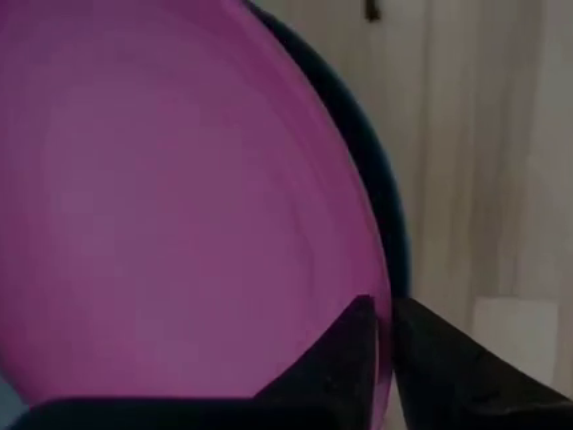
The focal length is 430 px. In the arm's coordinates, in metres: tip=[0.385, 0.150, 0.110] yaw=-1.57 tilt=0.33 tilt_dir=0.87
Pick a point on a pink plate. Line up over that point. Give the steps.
Pink plate: at (164, 244)
Going straight down, the gripper lands at: (428, 252)
Error right in the picture ≈ -0.080 m
Error up in the picture ≈ 0.014 m
Picture right, in the arm's axes = (cos(yaw), sin(yaw)) = (cos(-1.57), sin(-1.57)) = (0.001, -1.000)
Picture up, in the arm's axes = (-sin(yaw), cos(yaw)) = (1.000, 0.001)
Move = error right × picture right + error up × picture up = -0.080 × (0.001, -1.000) + 0.014 × (1.000, 0.001) = (0.014, 0.080) m
New position = tip + move = (0.385, 0.150) + (0.014, 0.080) = (0.399, 0.230) m
Length of the move = √(0.014² + 0.080²) = 0.081 m
Lined up to begin with (within 0.02 m)? 0.081 ≥ 0.02, so no
